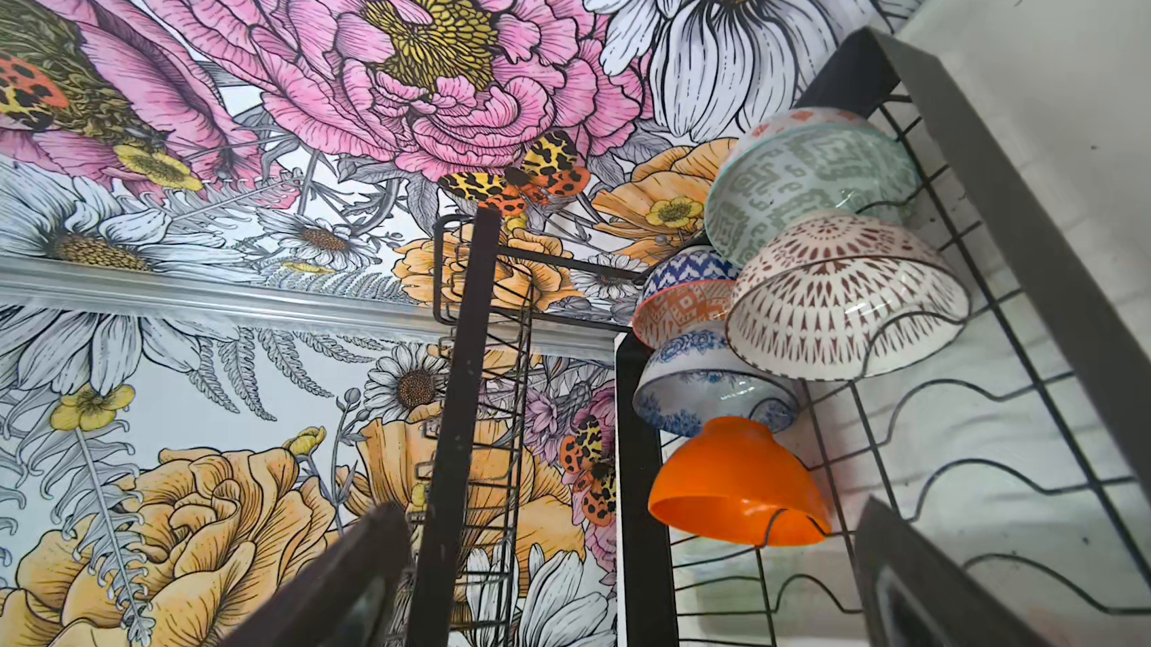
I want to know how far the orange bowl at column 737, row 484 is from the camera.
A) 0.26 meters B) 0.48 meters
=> A)
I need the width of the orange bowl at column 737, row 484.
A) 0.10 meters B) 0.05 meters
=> A)
